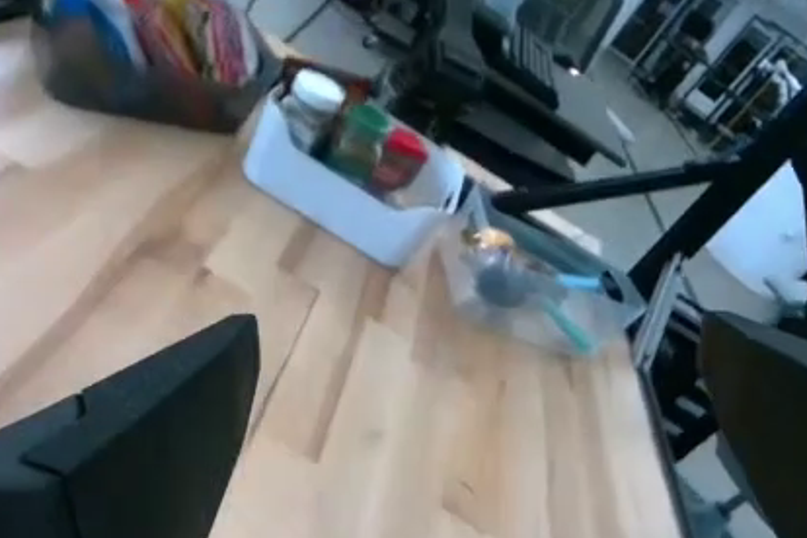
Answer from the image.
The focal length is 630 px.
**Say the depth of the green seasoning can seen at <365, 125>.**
about 54.5 centimetres

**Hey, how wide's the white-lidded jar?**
about 4.5 centimetres

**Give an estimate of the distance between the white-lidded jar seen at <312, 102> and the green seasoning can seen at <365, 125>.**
about 4.9 centimetres

